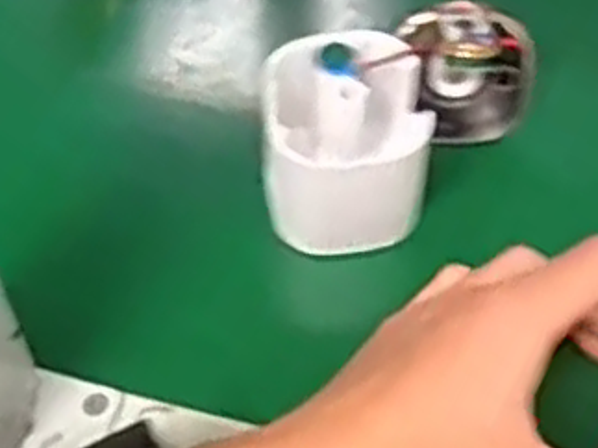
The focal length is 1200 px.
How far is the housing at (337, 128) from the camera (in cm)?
42.6
